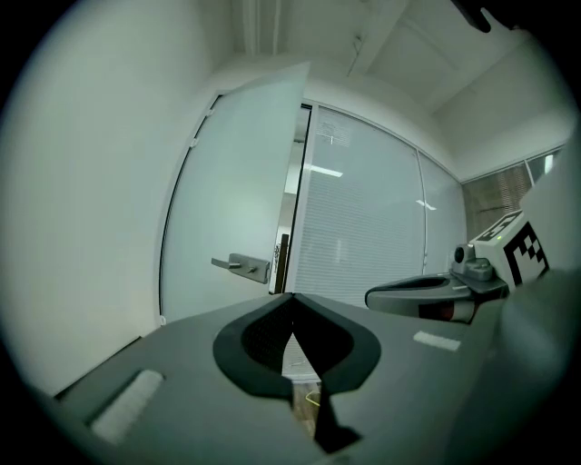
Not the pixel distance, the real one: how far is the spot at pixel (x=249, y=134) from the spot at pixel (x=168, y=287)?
105.1cm
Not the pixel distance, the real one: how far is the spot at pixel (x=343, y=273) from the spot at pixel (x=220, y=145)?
113.7cm
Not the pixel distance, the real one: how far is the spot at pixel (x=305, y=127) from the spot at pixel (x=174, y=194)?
105.6cm
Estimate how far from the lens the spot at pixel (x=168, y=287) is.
68.5cm
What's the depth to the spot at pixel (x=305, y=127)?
90.4cm
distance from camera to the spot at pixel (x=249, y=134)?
59.5cm
